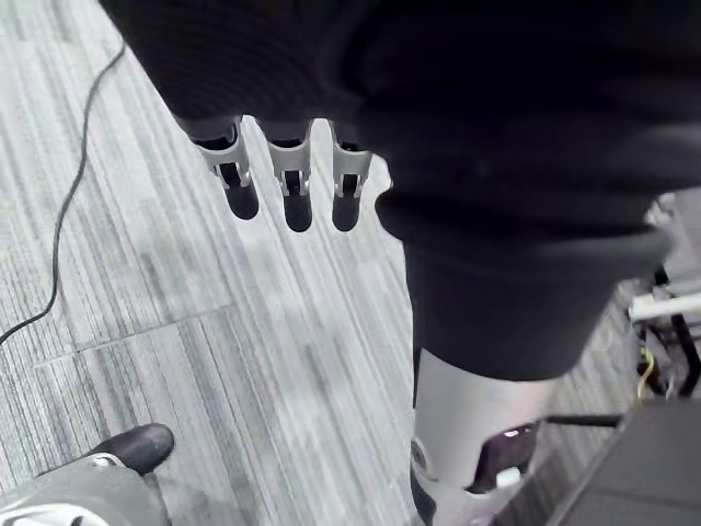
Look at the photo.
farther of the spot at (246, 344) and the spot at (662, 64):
spot at (246, 344)
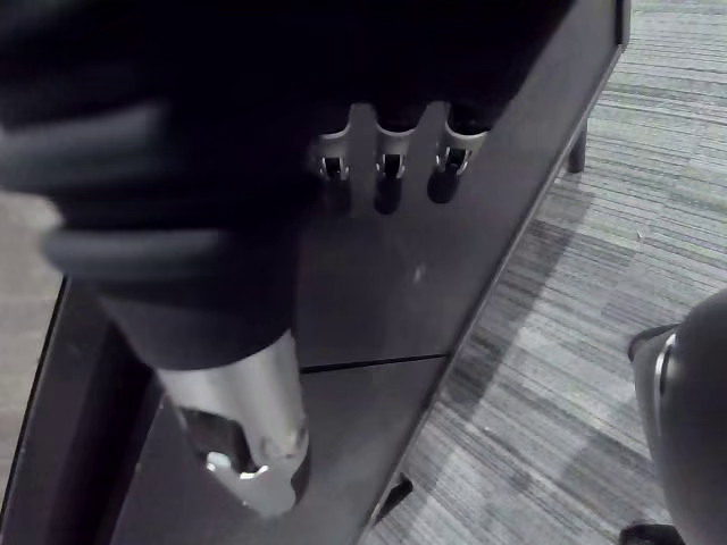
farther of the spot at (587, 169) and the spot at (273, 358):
spot at (587, 169)
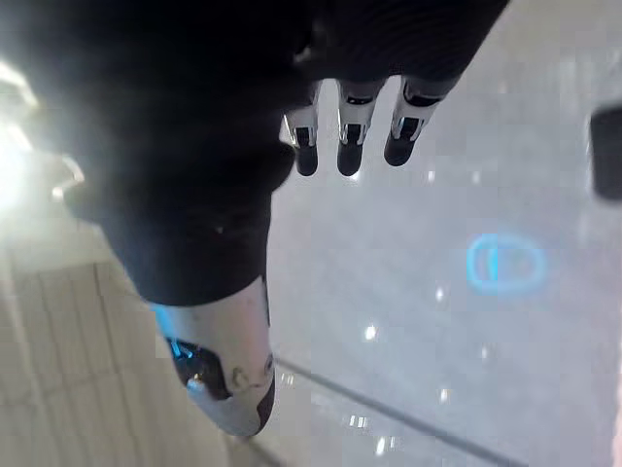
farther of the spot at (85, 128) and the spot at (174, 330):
spot at (174, 330)
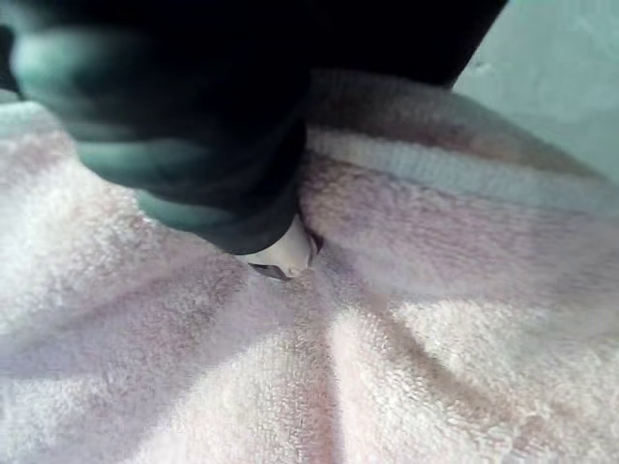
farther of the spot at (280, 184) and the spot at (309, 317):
spot at (309, 317)
